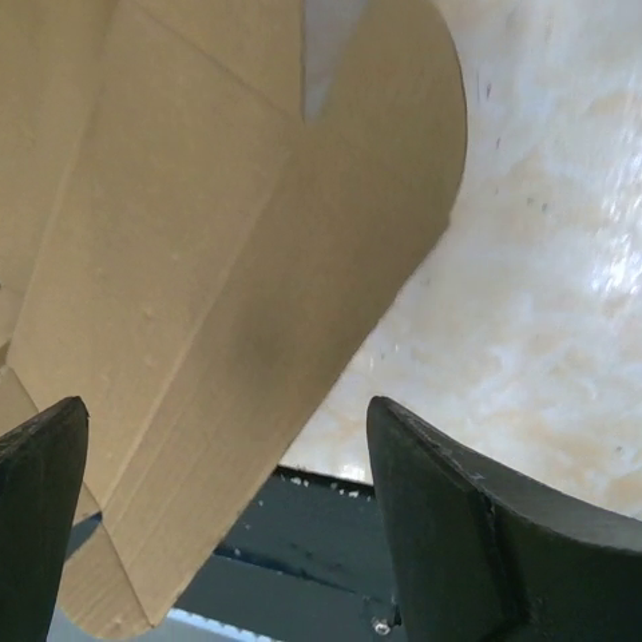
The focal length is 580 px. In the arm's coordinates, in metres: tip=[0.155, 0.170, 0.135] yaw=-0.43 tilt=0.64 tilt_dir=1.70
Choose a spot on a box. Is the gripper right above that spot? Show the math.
Box: pixel (145, 240)
Spot straight below the gripper: (329, 292)
Error right in the image ≈ -0.082 m
Error up in the image ≈ 0.018 m
Image right, in the arm's axes = (cos(yaw), sin(yaw)) = (cos(-0.43), sin(-0.43)) = (0.909, -0.417)
Image up, in the arm's axes = (-sin(yaw), cos(yaw)) = (0.417, 0.909)
Move = error right · image right + error up · image up = -0.082 · (0.909, -0.417) + 0.018 · (0.417, 0.909) = (-0.067, 0.051) m
Target = tip + move = (0.155, 0.170) + (-0.067, 0.051) = (0.088, 0.221) m
Distance to move = √((-0.067)² + 0.051²) = 0.084 m
Lined up (within 0.02 m)? 0.084 ≥ 0.02, so no
